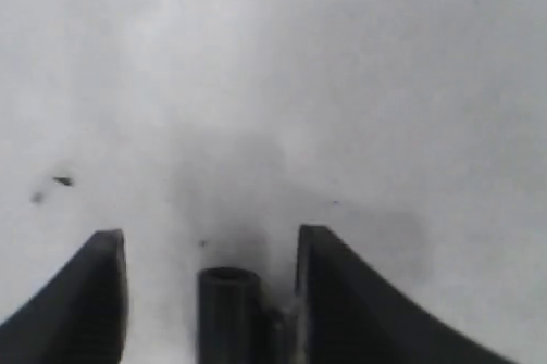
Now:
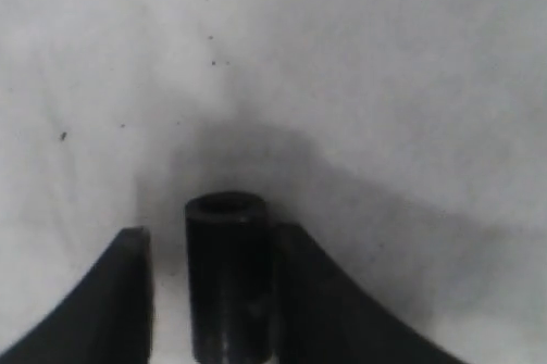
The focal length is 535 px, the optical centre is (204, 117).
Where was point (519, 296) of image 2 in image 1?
out of view
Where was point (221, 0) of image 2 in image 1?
[314, 156]
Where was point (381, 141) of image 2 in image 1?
[435, 286]
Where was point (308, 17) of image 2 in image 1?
[382, 178]
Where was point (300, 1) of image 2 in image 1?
[377, 165]
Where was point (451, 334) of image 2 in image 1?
out of view
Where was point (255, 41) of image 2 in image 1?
[338, 192]
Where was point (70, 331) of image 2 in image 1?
on the gripper
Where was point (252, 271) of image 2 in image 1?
on the gripper
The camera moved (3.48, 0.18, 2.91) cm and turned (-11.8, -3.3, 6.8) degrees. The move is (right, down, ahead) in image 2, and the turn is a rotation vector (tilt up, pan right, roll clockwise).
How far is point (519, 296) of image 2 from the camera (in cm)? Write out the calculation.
Match in image 1: out of view, so can't triangulate
Depth: about 11.7 cm
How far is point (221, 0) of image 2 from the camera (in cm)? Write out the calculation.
Match in image 1: (314, 156)
Lens distortion: small
With the camera's turn undone = (314, 156) rotated by (11.8, 3.3, -6.8) degrees = (345, 30)
Shift in x = 345 - 221 = 124 px
Pixels from centre = 345 - 204 = 141 px
Depth = (focal length * move right - pixels from centre * move ahead) / shift = (535 * 3.48 - 141 * 2.91) / 124 = (1861.8 - 410.31) / 124 = 1451.49 / 124 = 11.7 cm
